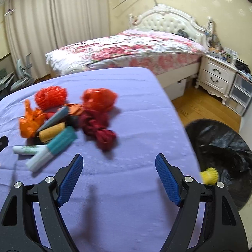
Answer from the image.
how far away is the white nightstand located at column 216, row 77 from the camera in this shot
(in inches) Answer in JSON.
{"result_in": 45.0}
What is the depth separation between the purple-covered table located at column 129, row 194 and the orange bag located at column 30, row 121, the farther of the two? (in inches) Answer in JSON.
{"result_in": 1.5}
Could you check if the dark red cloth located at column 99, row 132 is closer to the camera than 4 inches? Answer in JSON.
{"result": false}
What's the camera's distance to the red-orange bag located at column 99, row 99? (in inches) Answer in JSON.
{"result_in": 7.3}
